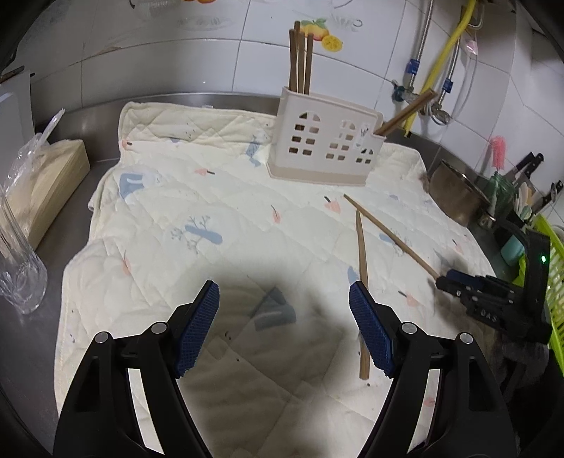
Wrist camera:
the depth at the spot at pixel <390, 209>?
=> That's 35.4 centimetres.
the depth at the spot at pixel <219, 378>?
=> That's 12.8 centimetres.
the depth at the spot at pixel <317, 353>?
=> That's 15.8 centimetres.
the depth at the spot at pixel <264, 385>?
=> That's 13.1 centimetres.
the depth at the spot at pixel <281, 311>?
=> That's 18.3 centimetres.
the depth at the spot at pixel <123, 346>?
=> That's 6.0 centimetres.
